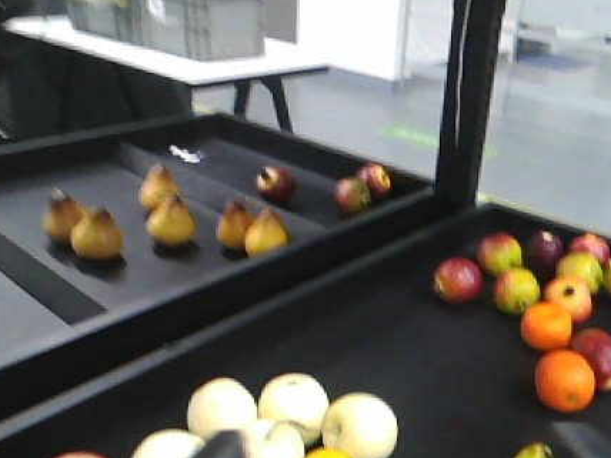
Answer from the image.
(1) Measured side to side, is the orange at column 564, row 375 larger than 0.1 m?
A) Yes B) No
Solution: B) No
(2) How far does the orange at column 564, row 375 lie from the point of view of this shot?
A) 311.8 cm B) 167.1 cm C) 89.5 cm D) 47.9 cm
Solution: C) 89.5 cm
